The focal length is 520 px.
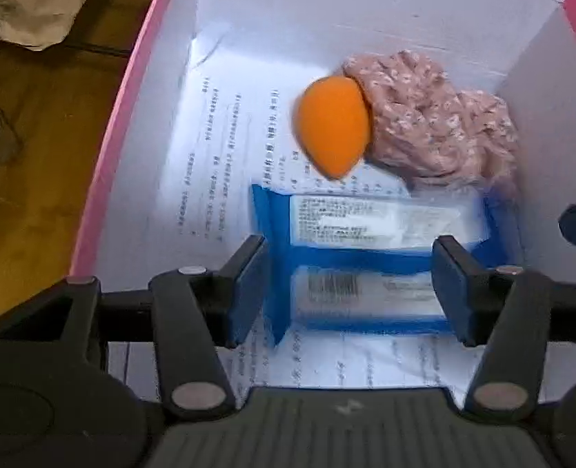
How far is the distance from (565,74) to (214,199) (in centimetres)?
19.3

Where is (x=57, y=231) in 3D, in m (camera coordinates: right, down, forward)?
(-0.446, 0.013, 0.933)

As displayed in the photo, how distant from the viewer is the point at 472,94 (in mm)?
287

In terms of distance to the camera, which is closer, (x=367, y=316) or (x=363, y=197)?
(x=367, y=316)

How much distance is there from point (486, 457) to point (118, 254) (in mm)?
144

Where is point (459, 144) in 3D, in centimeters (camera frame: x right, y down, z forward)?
(8.1, -4.1, 23.3)

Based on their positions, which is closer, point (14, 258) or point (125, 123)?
point (125, 123)

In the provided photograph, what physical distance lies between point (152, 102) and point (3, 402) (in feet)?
0.513

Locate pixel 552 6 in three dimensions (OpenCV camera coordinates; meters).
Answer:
(0.145, -0.120, 0.234)

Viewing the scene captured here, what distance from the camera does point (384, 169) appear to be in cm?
28.0

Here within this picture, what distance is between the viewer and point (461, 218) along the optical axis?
0.262 m

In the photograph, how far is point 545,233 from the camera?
24.6 cm

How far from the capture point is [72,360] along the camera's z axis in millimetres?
71

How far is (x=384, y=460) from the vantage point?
0.052 m

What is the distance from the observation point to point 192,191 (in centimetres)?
25.6

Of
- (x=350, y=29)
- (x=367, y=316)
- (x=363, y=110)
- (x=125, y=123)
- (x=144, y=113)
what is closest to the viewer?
(x=125, y=123)

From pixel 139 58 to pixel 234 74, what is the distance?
0.137 m

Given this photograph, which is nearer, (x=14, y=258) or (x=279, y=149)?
(x=279, y=149)

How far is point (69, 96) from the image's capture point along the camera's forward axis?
1.041m

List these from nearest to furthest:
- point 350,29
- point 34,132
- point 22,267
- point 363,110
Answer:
point 363,110, point 350,29, point 22,267, point 34,132

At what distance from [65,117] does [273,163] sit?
91.2 cm

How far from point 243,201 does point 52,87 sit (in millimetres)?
979

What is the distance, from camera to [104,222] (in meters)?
0.145
